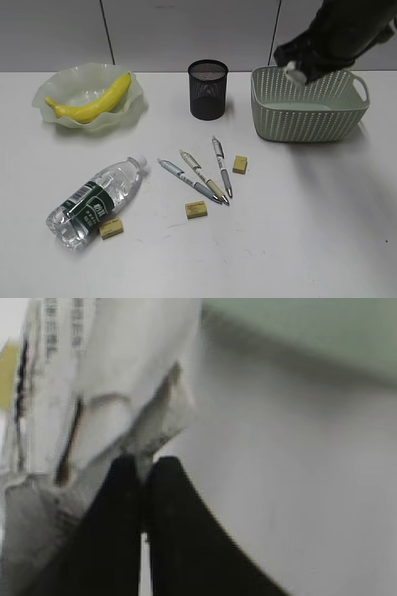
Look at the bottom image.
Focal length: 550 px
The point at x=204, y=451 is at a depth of 308 mm.
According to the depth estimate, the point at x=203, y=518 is 94 mm from the camera.
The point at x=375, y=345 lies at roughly 314 mm from the camera.
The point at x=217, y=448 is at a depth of 309 mm.
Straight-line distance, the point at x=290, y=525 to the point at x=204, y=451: 64 mm.
